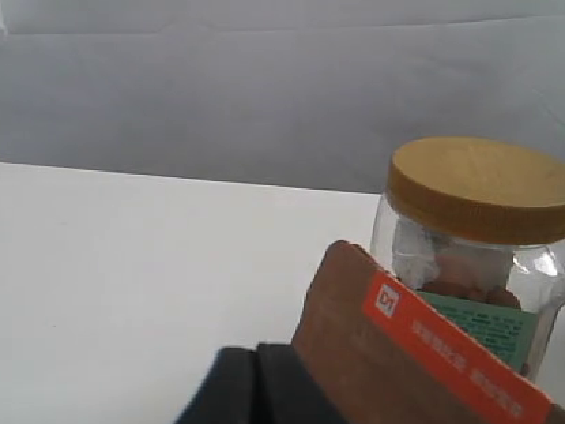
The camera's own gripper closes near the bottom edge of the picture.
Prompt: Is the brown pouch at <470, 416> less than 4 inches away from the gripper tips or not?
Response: no

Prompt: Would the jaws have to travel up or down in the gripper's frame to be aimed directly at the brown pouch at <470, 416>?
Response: down

